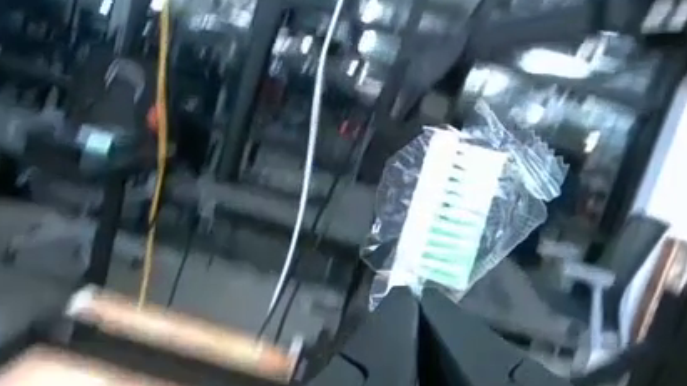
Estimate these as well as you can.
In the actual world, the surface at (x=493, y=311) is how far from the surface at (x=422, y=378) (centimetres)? 102 cm
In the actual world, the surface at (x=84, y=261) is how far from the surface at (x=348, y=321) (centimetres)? 266 cm
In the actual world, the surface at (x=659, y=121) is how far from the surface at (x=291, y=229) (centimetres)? 315 cm
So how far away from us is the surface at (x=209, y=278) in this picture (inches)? 119 in
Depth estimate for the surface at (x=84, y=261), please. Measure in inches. 114 in
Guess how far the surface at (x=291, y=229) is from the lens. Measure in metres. 1.04 m
